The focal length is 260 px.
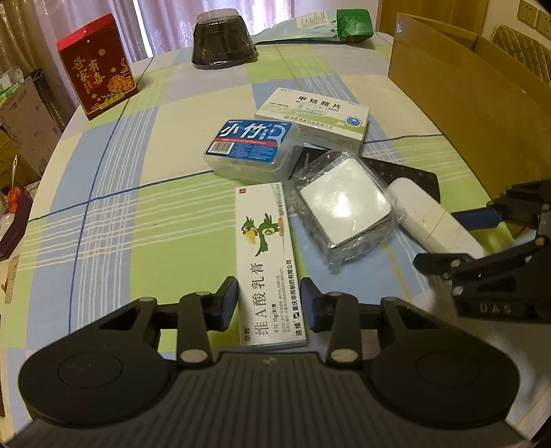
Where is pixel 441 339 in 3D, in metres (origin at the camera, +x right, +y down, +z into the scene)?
(0.051, 0.036, 0.058)

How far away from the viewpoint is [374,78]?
361mm

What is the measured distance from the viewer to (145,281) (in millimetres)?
191

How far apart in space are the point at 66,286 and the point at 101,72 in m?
0.335

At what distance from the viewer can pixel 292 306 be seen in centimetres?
14.5

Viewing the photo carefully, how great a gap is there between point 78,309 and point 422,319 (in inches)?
9.96

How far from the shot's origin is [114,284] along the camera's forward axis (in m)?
0.189

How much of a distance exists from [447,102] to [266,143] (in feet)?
0.818

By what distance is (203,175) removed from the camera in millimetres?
252

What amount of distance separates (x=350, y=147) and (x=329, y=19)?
40.3cm

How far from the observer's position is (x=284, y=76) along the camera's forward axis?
363 millimetres

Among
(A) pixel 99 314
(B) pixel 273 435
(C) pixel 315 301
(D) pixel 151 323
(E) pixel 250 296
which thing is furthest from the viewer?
(A) pixel 99 314

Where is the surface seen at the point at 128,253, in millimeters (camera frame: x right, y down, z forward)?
(-127, 30, 206)

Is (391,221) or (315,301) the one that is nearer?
(315,301)

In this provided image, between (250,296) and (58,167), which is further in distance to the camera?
(58,167)

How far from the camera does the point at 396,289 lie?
0.174 meters

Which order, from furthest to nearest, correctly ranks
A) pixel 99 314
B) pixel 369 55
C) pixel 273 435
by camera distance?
pixel 369 55, pixel 99 314, pixel 273 435

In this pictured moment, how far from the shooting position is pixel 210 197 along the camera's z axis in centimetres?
23.5

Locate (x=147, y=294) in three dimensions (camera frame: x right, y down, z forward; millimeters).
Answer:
(-98, 60, 184)

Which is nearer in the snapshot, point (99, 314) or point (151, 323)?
point (151, 323)

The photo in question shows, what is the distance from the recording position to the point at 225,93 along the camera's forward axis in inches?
13.45

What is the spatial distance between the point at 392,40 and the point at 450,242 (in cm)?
60.9

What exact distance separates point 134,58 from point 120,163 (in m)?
1.254
